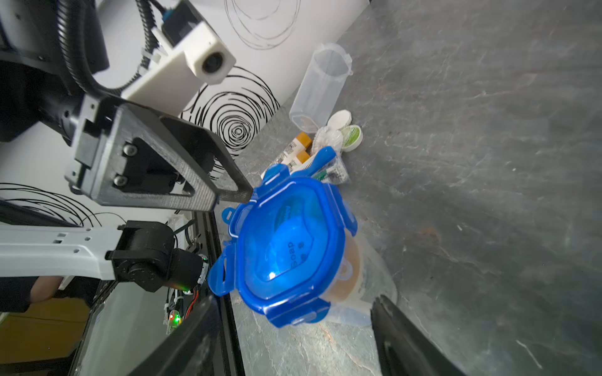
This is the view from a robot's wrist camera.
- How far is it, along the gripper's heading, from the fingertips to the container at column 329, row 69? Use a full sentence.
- Along the tool axis, the container at column 329, row 69 sits beyond the tool tip by 411 millimeters.
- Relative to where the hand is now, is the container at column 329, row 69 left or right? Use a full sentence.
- For alignment with the container at column 329, row 69, the direction of travel is right.
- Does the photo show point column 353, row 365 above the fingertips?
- No.
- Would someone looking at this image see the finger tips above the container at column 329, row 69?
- No.
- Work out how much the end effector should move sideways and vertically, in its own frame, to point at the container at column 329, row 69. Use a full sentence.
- The alignment correction needed for the container at column 329, row 69 in the end effector's frame is 65 millimeters right and 96 millimeters up.
